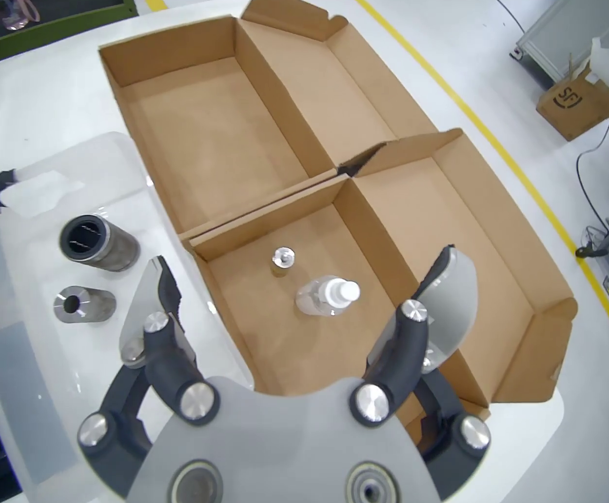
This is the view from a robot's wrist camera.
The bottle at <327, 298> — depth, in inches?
It's 7.8 in away.

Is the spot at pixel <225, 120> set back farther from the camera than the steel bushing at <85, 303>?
Yes.

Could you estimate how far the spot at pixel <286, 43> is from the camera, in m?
It's roughly 0.369 m from the lens.

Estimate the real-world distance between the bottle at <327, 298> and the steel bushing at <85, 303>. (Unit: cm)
approx 24.5 cm

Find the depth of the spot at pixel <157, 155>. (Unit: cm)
That's 32.1 cm.

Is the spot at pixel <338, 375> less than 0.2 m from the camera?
No.

